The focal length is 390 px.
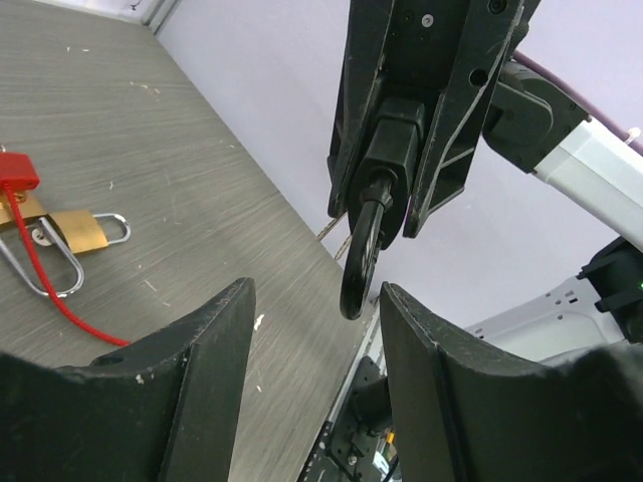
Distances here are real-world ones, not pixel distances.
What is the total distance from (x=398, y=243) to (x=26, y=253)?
0.602 meters

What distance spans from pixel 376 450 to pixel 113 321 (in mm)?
380

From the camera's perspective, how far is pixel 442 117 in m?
0.177

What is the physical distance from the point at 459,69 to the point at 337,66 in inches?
22.60

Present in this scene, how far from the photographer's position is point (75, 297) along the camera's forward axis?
36.2cm

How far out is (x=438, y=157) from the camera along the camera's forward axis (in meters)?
0.172

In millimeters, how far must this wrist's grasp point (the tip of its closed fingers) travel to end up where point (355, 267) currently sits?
24

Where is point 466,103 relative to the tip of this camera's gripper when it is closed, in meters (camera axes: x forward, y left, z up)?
(0.029, -0.068, 0.080)

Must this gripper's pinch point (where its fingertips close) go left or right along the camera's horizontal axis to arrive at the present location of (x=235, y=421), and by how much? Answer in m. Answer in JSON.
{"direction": "left", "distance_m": 0.023}

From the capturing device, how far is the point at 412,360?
9.4cm

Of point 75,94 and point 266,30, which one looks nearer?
point 75,94

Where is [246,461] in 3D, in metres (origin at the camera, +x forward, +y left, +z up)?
(0.394, 0.076, -0.220)

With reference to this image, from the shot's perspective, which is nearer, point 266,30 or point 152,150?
point 152,150

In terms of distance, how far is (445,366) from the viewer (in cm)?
7.1

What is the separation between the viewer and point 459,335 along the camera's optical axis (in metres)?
0.091

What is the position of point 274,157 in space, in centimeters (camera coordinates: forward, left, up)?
(80.0, 9.5, 17.4)

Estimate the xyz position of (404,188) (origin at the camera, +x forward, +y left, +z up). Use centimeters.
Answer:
(16.0, -3.3, 2.2)

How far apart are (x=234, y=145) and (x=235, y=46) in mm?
193

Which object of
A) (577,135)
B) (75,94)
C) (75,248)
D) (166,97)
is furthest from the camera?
(166,97)

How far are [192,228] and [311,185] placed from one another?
32.5 centimetres

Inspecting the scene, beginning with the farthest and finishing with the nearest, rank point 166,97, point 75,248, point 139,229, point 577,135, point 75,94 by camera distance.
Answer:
1. point 166,97
2. point 75,94
3. point 139,229
4. point 75,248
5. point 577,135

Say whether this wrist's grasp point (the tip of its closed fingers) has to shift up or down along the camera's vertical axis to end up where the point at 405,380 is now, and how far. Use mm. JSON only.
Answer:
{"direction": "down", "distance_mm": 18}

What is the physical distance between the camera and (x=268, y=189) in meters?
0.733

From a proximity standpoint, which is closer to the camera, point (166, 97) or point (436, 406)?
point (436, 406)

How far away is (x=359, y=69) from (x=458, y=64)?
0.151ft

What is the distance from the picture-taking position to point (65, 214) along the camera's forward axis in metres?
0.384

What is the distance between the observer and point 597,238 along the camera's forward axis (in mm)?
665
